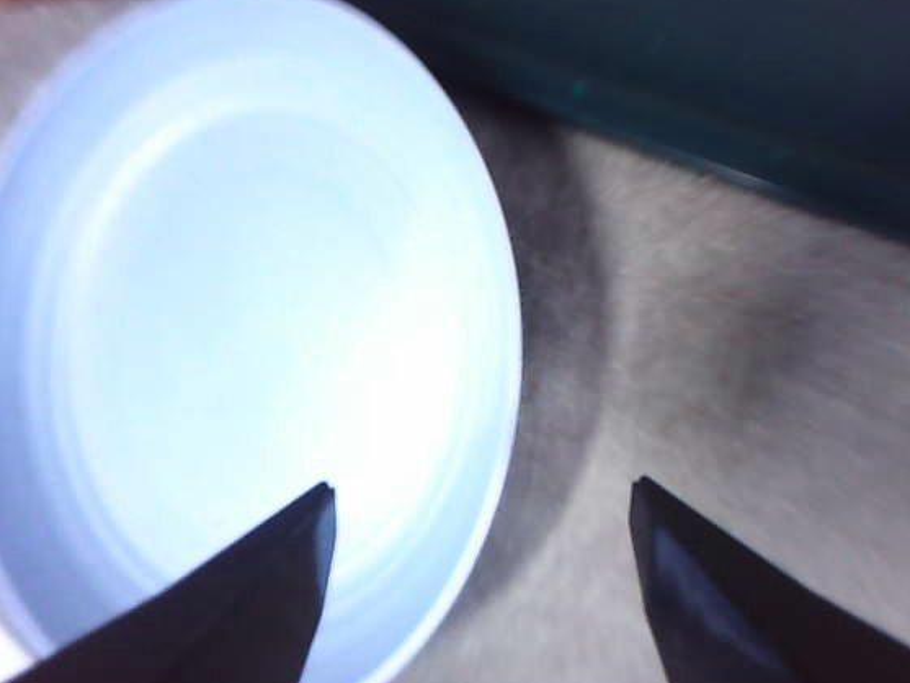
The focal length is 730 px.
- Give the lateral move that would center the gripper on the plate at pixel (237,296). Report lengths in inches. Answer in a sentence.
- The horizontal offset in the image from the tool tip to the plate is 2.9 inches left.
- tcp to the plate along the approach axis, how far
Report lengths in inches. Answer in a sentence.
- In the pointing direction, the distance still to close between the jaws and the plate is 4.1 inches.
